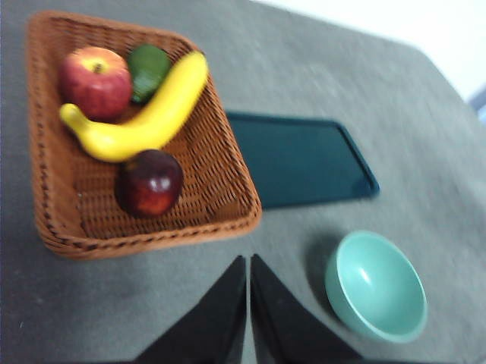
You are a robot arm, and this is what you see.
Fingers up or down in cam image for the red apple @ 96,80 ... Up
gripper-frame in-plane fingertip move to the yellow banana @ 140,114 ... Left by 117mm, then up by 10mm
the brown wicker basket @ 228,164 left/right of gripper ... Left
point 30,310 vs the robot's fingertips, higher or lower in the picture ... Lower
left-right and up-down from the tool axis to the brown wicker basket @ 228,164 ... Left by 23mm, then down by 42mm
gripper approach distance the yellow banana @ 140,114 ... 269mm
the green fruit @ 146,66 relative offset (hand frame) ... Left by 116mm, then up by 57mm, then forward by 307mm
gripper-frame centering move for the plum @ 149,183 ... Left by 89mm, then down by 37mm
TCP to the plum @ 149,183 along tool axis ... 183mm
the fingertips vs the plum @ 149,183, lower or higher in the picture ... Lower
